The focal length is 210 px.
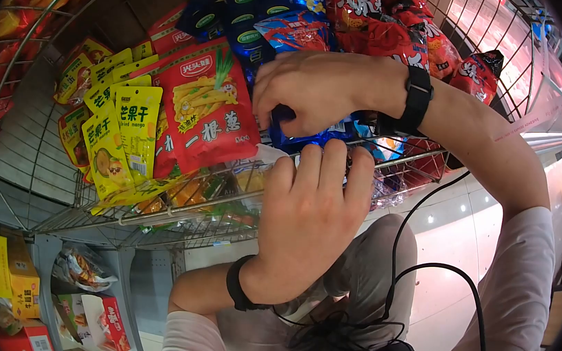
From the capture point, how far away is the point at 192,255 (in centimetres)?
93.2

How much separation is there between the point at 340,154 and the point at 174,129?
0.262 meters

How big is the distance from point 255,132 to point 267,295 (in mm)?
230

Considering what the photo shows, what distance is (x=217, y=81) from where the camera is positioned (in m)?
0.306

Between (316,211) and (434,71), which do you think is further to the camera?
(434,71)

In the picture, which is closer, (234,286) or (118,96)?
(234,286)

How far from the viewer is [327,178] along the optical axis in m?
0.164

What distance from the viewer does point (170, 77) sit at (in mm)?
300

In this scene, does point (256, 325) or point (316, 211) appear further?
point (256, 325)

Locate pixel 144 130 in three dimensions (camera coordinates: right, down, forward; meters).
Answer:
(-0.228, -0.078, 0.297)

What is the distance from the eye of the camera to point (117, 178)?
0.307m

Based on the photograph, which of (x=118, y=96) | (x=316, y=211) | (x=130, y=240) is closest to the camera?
(x=316, y=211)

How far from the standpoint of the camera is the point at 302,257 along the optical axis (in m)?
0.164

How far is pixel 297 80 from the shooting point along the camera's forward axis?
0.193 m

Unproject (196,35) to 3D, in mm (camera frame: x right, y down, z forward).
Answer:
(-157, -270, 316)

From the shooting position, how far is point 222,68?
1.009 feet

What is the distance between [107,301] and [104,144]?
510mm

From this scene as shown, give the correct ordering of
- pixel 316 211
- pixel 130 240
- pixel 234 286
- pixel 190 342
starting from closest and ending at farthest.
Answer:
pixel 316 211 → pixel 234 286 → pixel 190 342 → pixel 130 240

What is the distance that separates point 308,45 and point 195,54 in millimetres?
193

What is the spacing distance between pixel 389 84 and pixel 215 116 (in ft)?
0.785

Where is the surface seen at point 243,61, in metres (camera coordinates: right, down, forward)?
(-0.057, -0.180, 0.296)

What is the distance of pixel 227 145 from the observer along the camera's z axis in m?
0.302

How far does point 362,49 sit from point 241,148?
24.1 centimetres
